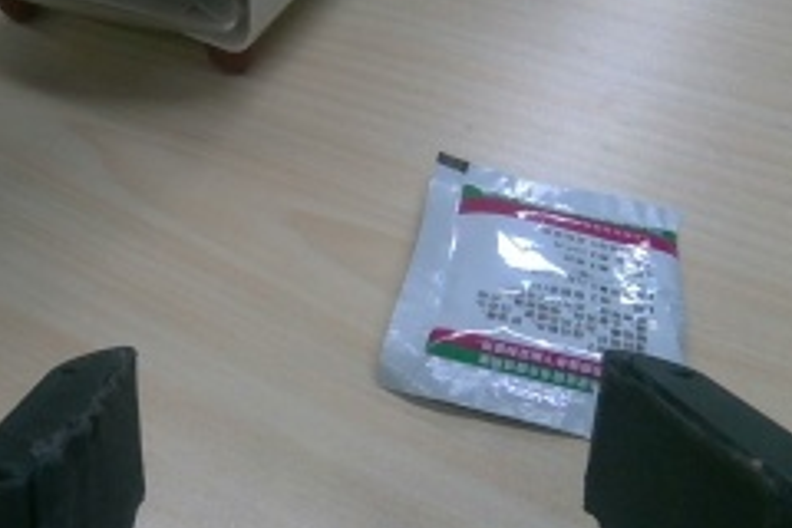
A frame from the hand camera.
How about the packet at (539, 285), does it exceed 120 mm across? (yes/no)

No.

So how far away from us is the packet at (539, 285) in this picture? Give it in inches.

The camera is 6.9 in from the packet at (539, 285).

